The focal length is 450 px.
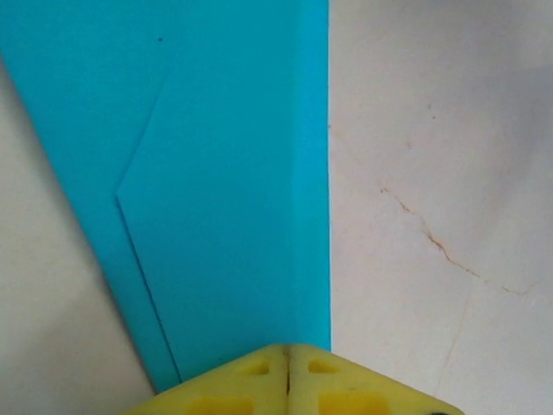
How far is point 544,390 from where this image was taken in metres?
0.174

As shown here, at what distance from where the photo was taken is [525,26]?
168mm

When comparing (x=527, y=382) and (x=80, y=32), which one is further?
(x=527, y=382)

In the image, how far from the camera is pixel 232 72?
0.088 metres

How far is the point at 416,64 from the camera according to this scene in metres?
0.127

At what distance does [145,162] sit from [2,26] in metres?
0.029

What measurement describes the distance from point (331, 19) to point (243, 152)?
44mm

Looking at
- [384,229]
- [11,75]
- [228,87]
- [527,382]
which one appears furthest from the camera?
[527,382]

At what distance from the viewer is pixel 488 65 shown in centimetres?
15.1

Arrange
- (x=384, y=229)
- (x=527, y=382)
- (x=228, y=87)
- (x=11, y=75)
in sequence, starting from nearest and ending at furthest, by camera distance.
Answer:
1. (x=11, y=75)
2. (x=228, y=87)
3. (x=384, y=229)
4. (x=527, y=382)

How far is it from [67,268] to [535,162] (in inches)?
6.66

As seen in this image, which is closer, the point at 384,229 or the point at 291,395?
the point at 291,395

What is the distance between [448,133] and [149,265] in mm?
100

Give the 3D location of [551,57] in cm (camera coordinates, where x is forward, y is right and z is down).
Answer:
(18.2, 11.4, -6.2)

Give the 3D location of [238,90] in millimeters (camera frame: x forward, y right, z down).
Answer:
(88, -7, -23)

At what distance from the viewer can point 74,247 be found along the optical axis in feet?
0.238

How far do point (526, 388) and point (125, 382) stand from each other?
153 mm

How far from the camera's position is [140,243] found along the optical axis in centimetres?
7.7

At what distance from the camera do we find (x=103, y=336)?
0.075m

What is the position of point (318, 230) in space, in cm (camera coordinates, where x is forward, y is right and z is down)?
(10.3, 1.0, 0.5)

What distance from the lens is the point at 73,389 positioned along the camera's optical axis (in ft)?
0.238

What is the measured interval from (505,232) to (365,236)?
73 mm

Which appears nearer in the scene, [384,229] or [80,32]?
[80,32]
